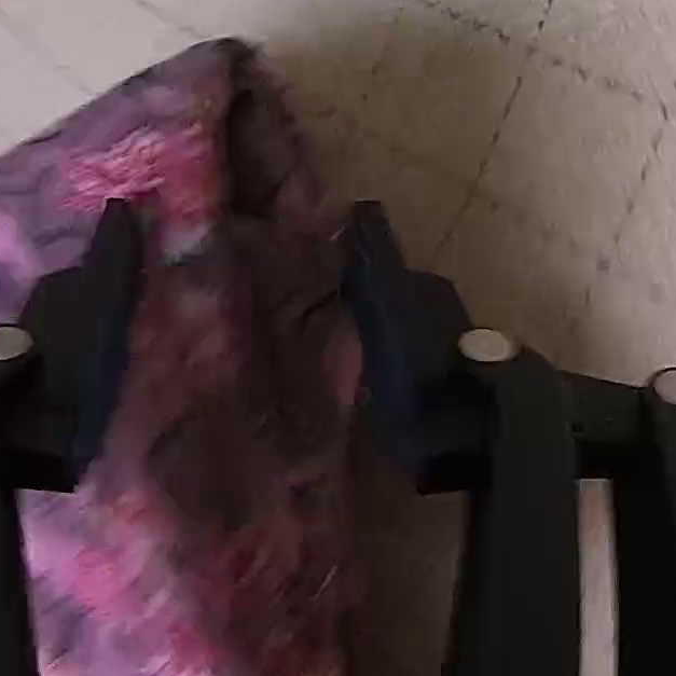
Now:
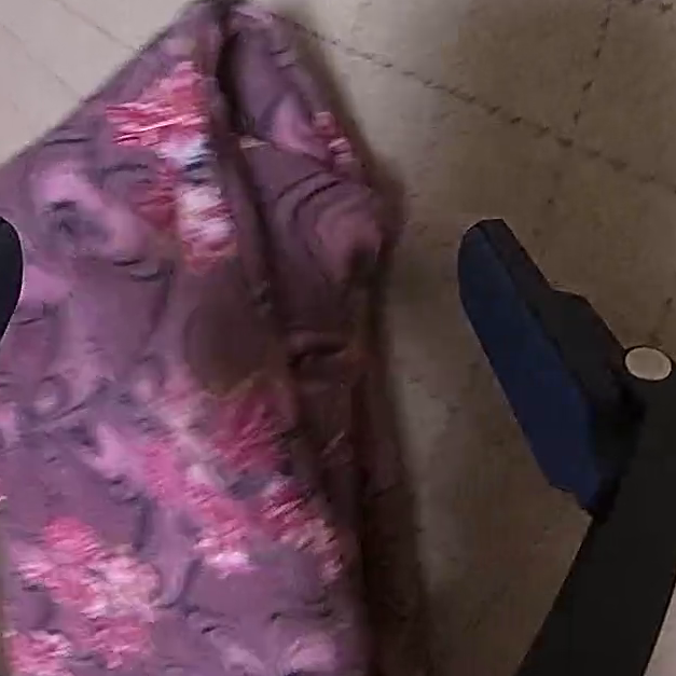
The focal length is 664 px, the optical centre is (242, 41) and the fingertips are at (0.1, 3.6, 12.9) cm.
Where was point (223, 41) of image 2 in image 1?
[230, 99]
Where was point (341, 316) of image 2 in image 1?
[334, 449]
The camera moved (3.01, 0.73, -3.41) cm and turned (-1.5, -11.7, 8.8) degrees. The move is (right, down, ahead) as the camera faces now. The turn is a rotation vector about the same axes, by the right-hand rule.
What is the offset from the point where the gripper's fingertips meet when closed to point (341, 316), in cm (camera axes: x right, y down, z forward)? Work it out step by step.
Match in image 1: (334, 449)
Lens distortion: large, but it has little effect on this depth
Without the rotation = (334, 449) rotated by (1.5, 11.7, -8.8) degrees = (540, 419)
Disparity in x = 540 − 341 = 199 px
Pixels from centre = 540 − 242 = 298 px
Depth = (focal length × move right − pixels from centre × move ahead) ÷ disparity = (664 × 3.01 − 298 × (-3.41)) ÷ 199 = (1998.64 − (-1016.18)) ÷ 199 = 3014.82 ÷ 199 = 15.1 cm
Right of the camera ≈ 2.4 cm
Down from the camera ≈ 6.8 cm
Offset = (right, down, depth) − fingertips = (2.4, 6.8, 15.1) − (0.1, 3.6, 12.9) = (2.3, 3.2, 2.2) cm
Between the fingers? no
